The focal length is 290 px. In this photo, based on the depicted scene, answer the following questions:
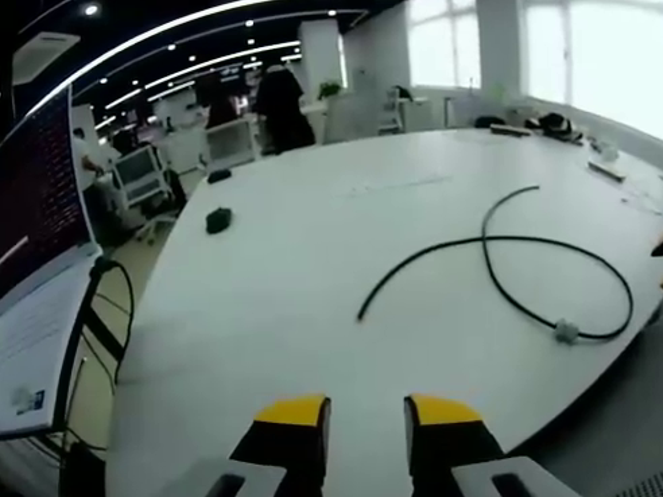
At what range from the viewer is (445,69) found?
3019mm

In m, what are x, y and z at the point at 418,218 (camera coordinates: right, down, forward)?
(0.162, -0.057, 0.515)

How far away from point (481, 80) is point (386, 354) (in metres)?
3.428

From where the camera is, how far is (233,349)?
32.0 centimetres

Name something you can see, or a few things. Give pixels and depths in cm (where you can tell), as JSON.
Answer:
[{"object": "black cable", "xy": [526, 239]}, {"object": "small pale cable gland", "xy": [563, 332]}, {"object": "white table", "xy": [309, 253], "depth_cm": 47.0}]

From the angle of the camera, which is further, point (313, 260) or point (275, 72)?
point (275, 72)

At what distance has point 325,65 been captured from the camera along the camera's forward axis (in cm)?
468.2

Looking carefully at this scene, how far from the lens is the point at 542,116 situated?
1.156 metres

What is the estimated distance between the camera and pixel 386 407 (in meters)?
0.230

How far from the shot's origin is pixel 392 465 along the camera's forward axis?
0.181 metres

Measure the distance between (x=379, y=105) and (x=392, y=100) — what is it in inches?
76.23

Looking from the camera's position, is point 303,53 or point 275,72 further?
point 303,53

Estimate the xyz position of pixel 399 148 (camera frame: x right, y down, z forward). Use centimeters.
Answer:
(23.8, -36.5, 96.8)

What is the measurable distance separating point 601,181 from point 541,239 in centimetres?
60.6

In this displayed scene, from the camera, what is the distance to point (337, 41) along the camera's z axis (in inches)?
174.83

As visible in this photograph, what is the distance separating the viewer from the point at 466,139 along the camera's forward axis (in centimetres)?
104.8

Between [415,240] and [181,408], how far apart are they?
418mm

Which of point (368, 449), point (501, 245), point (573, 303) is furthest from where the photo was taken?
point (501, 245)
